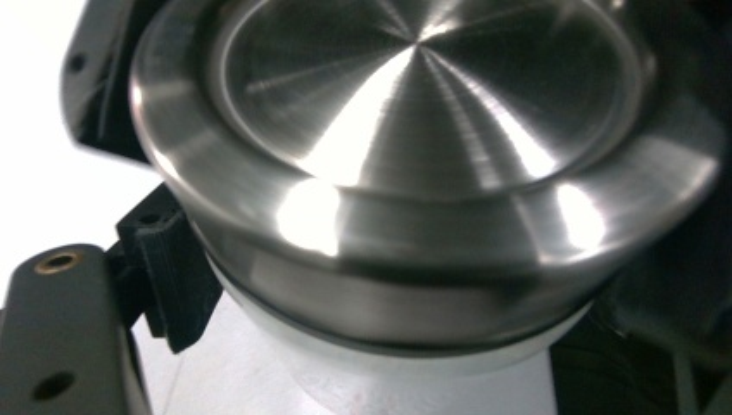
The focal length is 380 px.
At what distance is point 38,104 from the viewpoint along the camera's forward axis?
1.025 feet

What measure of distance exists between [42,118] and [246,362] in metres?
0.27

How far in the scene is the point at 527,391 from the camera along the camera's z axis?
7.94 inches

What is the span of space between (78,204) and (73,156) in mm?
49

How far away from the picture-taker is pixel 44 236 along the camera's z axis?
246 mm

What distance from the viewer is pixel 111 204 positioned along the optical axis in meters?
0.26

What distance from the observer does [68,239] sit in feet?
0.81

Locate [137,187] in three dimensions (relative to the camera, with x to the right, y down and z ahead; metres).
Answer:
(-0.164, -0.015, 0.267)

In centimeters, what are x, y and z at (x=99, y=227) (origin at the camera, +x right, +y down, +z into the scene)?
(-18.0, 1.3, 25.1)

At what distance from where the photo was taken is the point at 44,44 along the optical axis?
0.36 m

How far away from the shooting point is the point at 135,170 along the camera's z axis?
276 mm

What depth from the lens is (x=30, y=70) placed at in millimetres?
335

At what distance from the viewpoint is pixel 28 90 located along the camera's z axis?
321 millimetres

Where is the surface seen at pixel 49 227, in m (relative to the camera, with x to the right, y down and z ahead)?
(-0.213, 0.013, 0.250)
